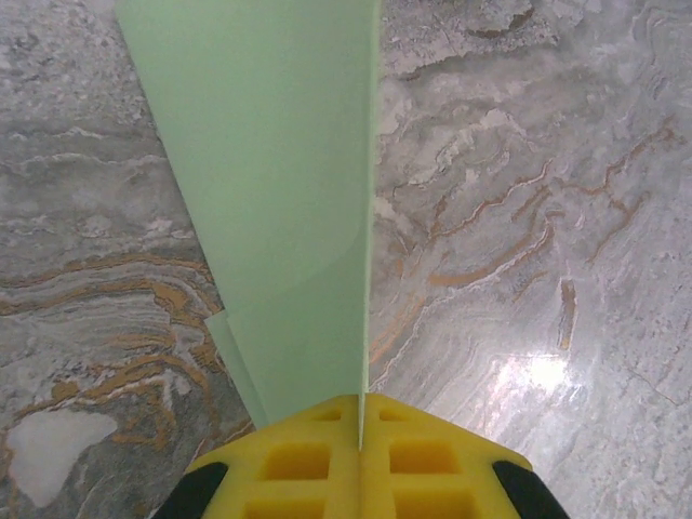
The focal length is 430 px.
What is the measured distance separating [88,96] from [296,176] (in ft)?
0.208

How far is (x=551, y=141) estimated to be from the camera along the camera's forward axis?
0.161 metres

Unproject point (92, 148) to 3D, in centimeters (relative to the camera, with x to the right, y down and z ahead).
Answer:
(-7.2, -3.1, 11.7)

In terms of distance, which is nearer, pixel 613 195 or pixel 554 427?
pixel 554 427

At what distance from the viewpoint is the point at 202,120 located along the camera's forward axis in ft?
0.413

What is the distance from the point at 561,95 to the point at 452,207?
0.076m

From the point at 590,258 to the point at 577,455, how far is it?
0.217 feet

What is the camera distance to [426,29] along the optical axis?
161 mm

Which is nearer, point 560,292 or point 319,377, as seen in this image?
point 319,377

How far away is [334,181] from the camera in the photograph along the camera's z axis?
0.433 ft

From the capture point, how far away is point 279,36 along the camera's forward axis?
5.61 inches

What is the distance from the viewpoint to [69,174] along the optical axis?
0.113 meters

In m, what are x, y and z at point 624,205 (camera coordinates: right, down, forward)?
(0.105, -0.021, 0.162)

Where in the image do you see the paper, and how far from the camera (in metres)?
[275,204], 0.124 metres

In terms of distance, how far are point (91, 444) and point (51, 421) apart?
1.1cm

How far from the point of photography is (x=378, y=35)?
0.506 feet

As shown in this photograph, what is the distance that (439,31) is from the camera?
0.163m
